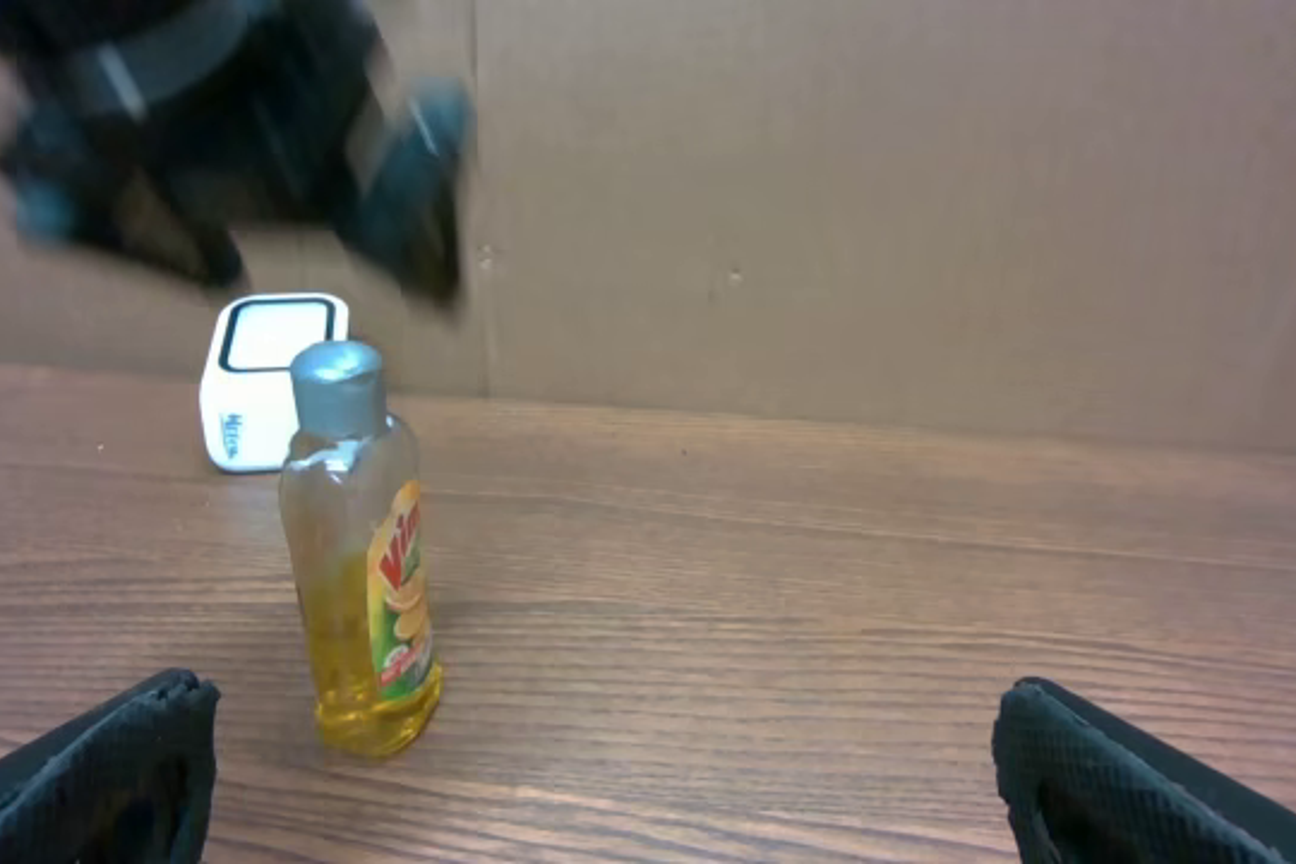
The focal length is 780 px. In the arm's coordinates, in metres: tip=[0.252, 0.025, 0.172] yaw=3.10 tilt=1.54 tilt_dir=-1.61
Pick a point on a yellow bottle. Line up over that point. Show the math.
Yellow bottle: pixel (351, 466)
Where the gripper would land: below the picture
Error right in the picture ≈ -0.094 m
Error up in the picture ≈ 0.167 m
Picture right, in the arm's axes = (cos(yaw), sin(yaw)) = (cos(3.10), sin(3.10)) = (-0.999, 0.042)
Picture up, in the arm's axes = (-sin(yaw), cos(yaw)) = (-0.042, -0.999)
Move = error right × picture right + error up × picture up = -0.094 × (-0.999, 0.042) + 0.167 × (-0.042, -0.999) = (0.087, -0.171) m
Target = tip + move = (0.252, 0.025) + (0.087, -0.171) = (0.339, -0.146) m
Length of the move = √(0.087² + (-0.171)²) = 0.192 m
Lined up before the move (within 0.02 m)? 0.192 ≥ 0.02, so no
